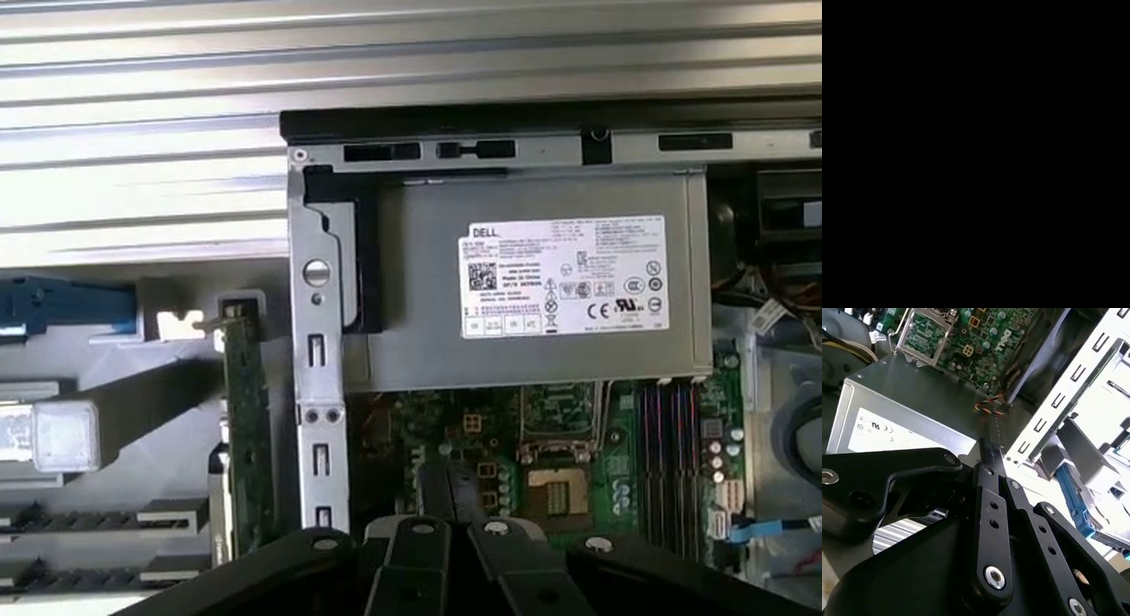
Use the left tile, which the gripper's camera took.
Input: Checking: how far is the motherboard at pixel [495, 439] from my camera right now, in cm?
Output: around 36.5 cm
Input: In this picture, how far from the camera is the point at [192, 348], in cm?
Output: around 37.1 cm
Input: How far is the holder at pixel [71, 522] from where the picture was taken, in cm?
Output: around 36.1 cm
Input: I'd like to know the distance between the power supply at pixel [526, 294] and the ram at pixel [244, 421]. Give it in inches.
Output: around 6.8 in
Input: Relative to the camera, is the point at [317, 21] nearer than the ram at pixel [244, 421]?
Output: no
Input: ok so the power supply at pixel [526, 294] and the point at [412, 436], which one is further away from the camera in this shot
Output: the point at [412, 436]
